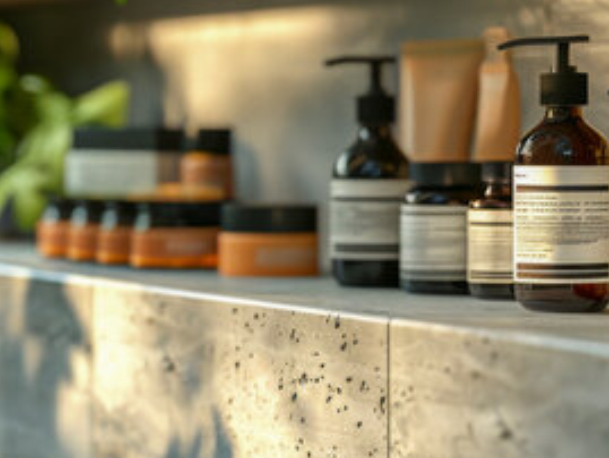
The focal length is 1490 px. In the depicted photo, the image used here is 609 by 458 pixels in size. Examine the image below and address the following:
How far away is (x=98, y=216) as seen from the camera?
1688 millimetres

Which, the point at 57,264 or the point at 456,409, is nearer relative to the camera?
the point at 456,409

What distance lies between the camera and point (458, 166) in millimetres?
1298

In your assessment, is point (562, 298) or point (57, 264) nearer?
point (562, 298)

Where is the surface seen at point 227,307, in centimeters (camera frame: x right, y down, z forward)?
(-7, 7, 129)

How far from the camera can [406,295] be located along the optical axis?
4.29 feet

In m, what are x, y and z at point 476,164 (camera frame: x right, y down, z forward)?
(0.15, -0.06, 1.30)

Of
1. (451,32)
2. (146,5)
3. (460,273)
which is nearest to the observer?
(460,273)

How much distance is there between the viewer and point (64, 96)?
86.5 inches

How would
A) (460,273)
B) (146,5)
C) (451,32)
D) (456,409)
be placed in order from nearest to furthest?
1. (456,409)
2. (460,273)
3. (451,32)
4. (146,5)

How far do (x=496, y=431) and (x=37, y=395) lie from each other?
0.69 m

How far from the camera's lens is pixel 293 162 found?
5.79 ft

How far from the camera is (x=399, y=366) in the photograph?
3.64 feet

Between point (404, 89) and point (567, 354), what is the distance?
560 millimetres

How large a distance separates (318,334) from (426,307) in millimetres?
90

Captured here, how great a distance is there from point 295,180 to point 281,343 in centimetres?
55

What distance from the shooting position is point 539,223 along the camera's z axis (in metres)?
1.13

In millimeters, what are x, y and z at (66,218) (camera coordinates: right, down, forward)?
(-270, -12, 1737)

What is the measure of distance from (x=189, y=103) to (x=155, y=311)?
636 millimetres

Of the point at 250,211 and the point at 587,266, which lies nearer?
the point at 587,266

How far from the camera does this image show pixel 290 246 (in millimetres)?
1518

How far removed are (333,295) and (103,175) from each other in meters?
0.50

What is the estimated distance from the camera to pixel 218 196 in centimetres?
172
